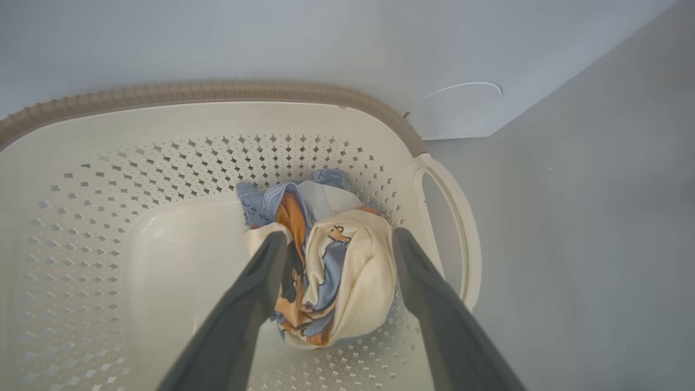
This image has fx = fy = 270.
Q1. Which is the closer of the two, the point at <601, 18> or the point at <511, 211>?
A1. the point at <601, 18>

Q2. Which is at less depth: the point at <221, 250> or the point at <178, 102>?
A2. the point at <178, 102>

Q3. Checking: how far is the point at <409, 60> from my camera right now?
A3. roughly 19.9 cm

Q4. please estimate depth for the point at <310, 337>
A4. roughly 19.6 cm

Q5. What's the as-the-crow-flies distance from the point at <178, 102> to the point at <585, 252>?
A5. roughly 53.5 cm

